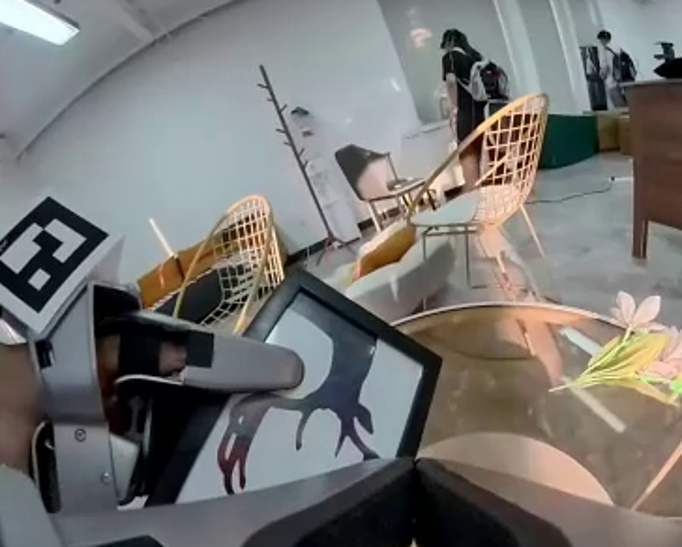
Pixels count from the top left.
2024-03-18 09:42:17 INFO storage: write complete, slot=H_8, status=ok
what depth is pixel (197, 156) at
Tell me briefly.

Roughly 2.84 metres.

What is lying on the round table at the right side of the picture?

Pale flowers with green leaves

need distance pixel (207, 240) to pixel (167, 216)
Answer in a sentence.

It comes to 2.46 metres.

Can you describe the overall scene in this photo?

A gripper with a black and white square marker is next to a framed picture in a bright room with white walls. Wire-backed chairs, a round table with flowers and a coat rack are nearby. Two people with backpacks are in the background.

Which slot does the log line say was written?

The log line gives the slot as H_8.

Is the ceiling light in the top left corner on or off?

On

